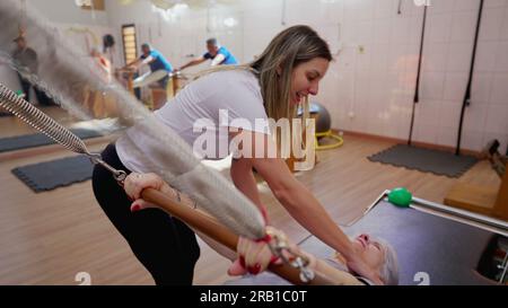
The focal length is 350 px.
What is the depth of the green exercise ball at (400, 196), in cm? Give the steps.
Opposite edges: (387, 196), (412, 196)
Real size ≈ 15.5 cm
Size in pixels = 412 − 387 = 25 px
Depth = focal length × real size / size in pixels = 350 × 15.5 / 25 = 217.0 cm
